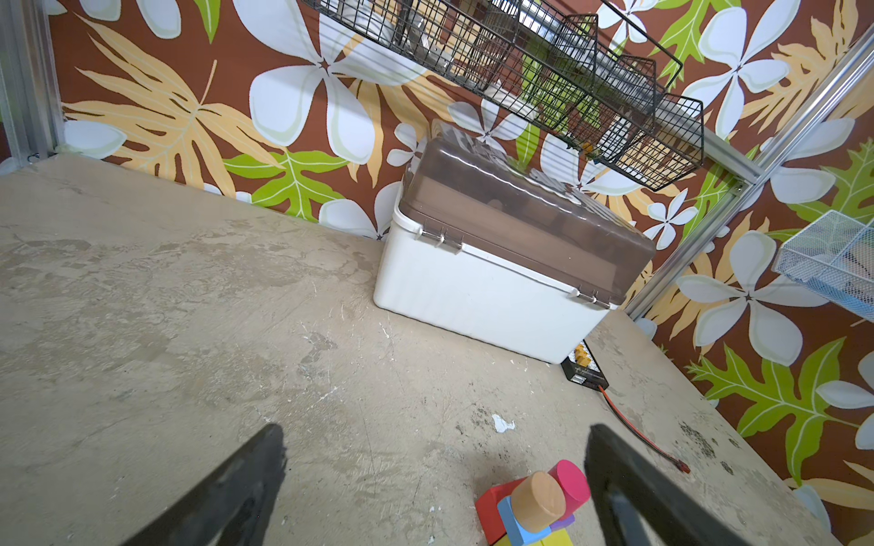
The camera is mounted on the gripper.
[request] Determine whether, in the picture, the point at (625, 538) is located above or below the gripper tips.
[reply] below
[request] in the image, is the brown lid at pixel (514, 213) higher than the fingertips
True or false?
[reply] true
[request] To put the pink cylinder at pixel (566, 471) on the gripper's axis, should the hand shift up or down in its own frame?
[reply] down
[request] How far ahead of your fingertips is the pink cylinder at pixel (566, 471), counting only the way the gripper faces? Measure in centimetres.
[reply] 9.0 cm
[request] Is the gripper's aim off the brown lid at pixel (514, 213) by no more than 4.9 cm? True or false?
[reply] false
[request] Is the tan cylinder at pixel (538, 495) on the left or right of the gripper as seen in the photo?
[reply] right
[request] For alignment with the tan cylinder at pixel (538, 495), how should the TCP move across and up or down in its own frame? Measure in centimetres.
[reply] 7.7 cm right, 15.0 cm down
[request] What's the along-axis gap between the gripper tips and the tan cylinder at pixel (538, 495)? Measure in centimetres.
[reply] 6.8 cm
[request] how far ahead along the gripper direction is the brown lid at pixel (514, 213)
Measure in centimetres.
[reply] 28.0 cm
